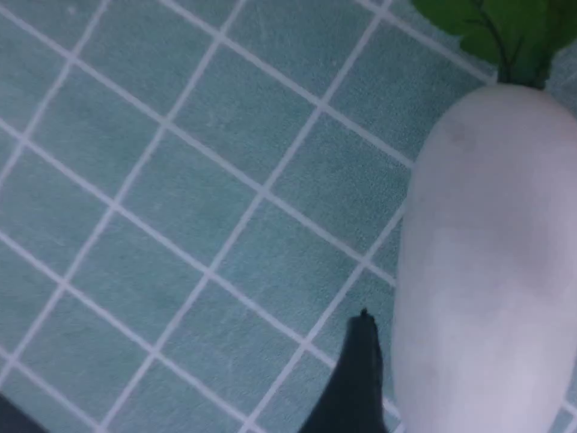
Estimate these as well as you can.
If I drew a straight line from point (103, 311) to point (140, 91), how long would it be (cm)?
9.0 cm

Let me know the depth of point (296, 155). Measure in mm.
209 mm

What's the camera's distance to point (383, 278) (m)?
0.205 m

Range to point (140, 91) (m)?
0.220 m

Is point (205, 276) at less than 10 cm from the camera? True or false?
false

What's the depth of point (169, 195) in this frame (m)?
0.219 m

